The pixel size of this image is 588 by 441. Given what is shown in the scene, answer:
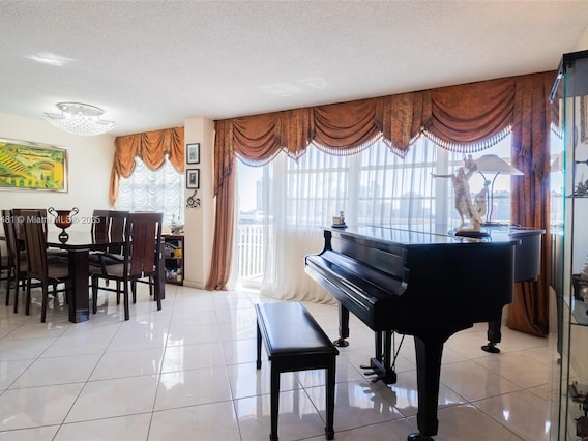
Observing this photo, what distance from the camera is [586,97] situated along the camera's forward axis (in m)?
1.42

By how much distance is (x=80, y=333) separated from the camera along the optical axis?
303cm

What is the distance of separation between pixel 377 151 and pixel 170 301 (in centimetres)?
310

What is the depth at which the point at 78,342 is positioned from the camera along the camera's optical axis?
2838 millimetres

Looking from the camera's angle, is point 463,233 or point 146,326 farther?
point 146,326

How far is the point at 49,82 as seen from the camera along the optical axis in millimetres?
3427

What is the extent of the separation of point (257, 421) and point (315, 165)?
9.78ft

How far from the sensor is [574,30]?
2.29m

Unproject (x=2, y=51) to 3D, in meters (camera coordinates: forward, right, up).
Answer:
(2.75, -2.42, 1.41)

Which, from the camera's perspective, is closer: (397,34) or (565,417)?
(565,417)

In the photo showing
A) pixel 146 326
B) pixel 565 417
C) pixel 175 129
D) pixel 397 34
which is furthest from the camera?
pixel 175 129

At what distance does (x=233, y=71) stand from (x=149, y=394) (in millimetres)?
2698

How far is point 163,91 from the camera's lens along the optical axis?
364 centimetres

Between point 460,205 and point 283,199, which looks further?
point 283,199

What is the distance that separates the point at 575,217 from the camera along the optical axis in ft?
4.55

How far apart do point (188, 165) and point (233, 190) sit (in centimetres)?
77

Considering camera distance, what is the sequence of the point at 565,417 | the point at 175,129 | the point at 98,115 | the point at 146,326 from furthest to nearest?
the point at 175,129, the point at 98,115, the point at 146,326, the point at 565,417

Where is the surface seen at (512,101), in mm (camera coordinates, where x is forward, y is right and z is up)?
(3092, 2099, 1136)

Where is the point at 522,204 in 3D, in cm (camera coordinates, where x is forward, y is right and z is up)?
(308, 218, 15)

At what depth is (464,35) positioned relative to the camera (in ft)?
7.81

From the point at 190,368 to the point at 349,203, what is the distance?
246 cm

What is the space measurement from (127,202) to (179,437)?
5034 mm

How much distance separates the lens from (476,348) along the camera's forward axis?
2.77m
